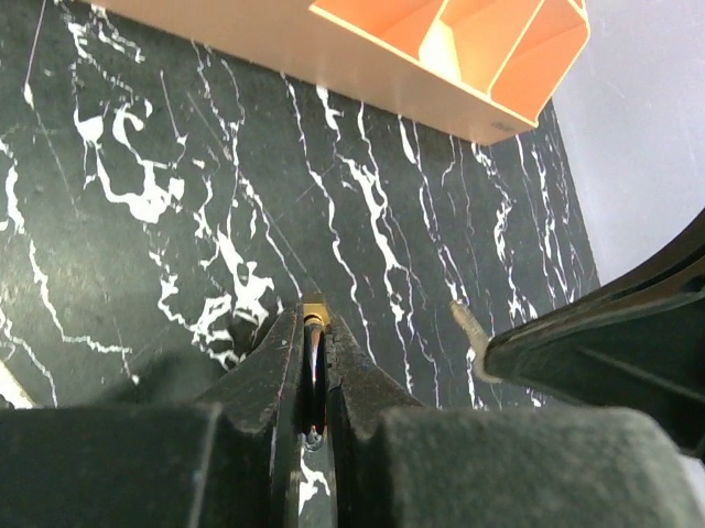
Seen from the camera, the spot at (x=7, y=330) lies at a depth of 12.4 centimeters.
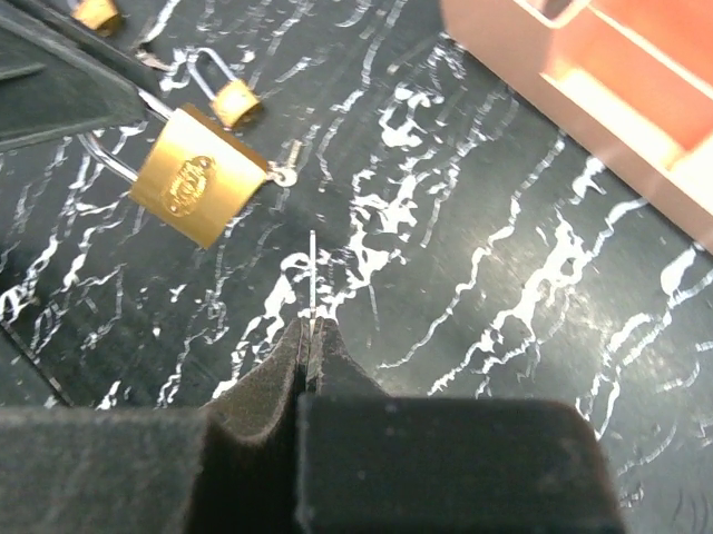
Seen from the camera, the spot at (x=143, y=364) lies at a depth of 36.2 centimeters.
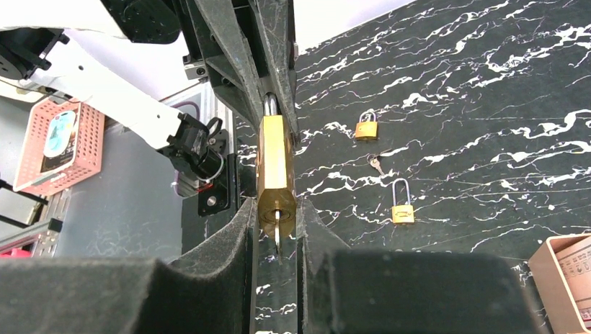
Seen from the camera, the spot at (x=575, y=188) lies at a depth of 39.2 centimeters.
